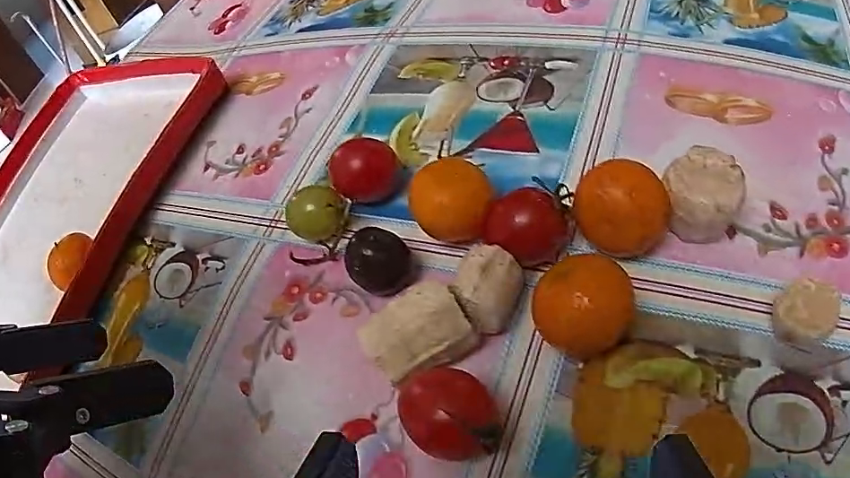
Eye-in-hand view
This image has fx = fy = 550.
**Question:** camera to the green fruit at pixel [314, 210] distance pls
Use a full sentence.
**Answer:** The range from the camera to the green fruit at pixel [314, 210] is 22.8 cm.

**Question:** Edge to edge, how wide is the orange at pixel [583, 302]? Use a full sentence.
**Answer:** A gripper closing on the orange at pixel [583, 302] needs an opening of about 3.3 cm.

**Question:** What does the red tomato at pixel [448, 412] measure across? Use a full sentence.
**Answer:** Side to side, the width of the red tomato at pixel [448, 412] is about 3.1 cm.

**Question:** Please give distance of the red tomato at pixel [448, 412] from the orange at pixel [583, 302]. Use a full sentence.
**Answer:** Going straight from the red tomato at pixel [448, 412] to the orange at pixel [583, 302] covers 5.5 cm.

